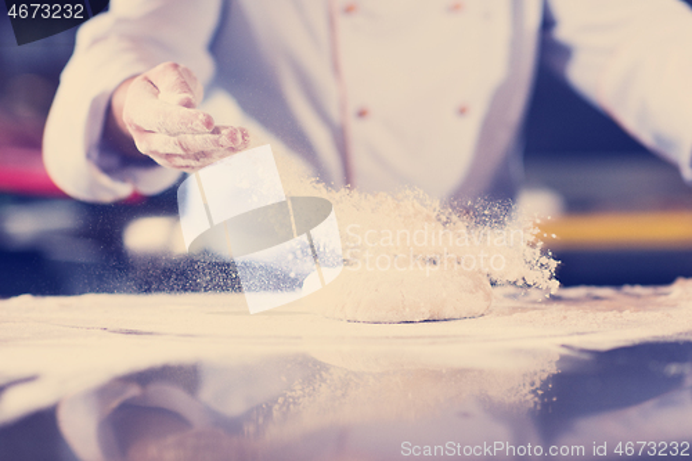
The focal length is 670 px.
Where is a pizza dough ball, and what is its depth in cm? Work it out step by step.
Pixel: (402, 295)
Edges: (305, 298), (492, 292)
Size in pixels = sqrt((492 - 305)**2 + (298 - 292)**2) = 187 px
Physical size ~ 21.0 cm
Distance from the camera = focal length * physical size / size in pixels = 670 * 21.0 / 187 = 75.2 cm
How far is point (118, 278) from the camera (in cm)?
103.3
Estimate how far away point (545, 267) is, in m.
0.916
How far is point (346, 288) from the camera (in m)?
0.771
